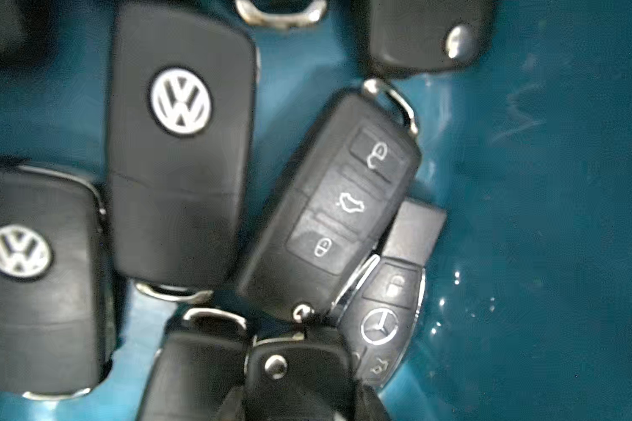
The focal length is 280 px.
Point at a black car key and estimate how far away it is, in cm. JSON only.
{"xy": [341, 198], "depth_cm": 7.9}
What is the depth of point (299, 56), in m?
0.080
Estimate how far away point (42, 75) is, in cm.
7.3
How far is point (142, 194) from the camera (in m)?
0.071
